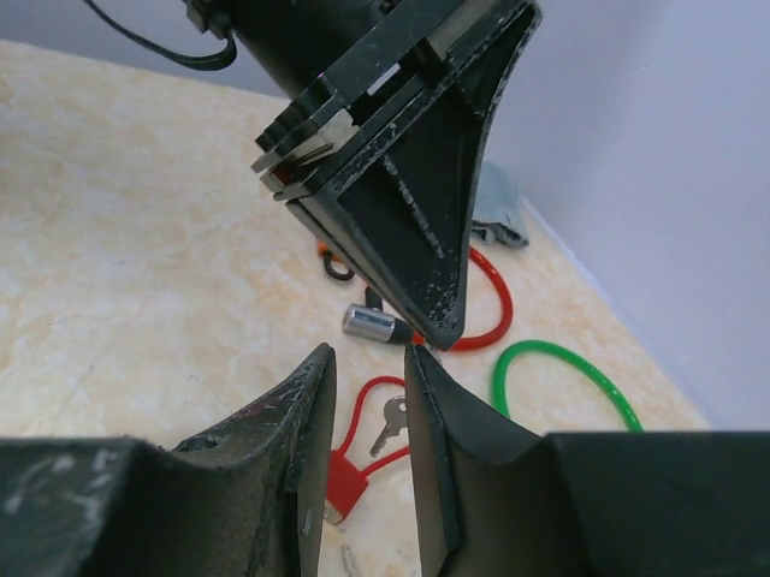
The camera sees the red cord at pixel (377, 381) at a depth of 38.1 cm.
